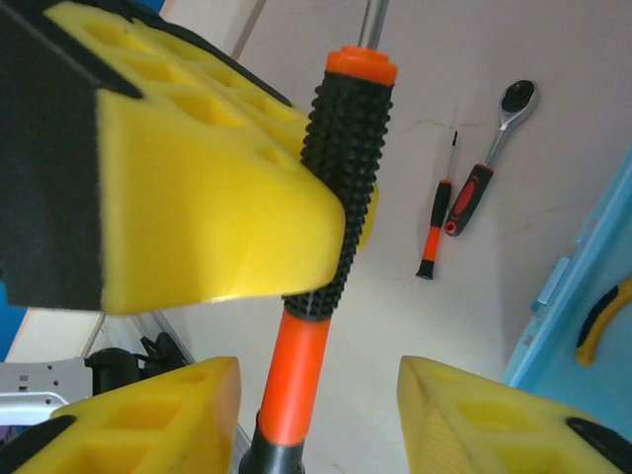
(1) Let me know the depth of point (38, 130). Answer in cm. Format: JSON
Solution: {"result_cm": 5.6}
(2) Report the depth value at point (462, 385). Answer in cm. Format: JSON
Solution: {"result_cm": 7.5}
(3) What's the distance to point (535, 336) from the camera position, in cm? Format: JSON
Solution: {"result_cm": 23.5}
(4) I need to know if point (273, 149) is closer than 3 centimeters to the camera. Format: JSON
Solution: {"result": false}
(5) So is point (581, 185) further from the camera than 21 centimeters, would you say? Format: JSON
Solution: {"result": true}
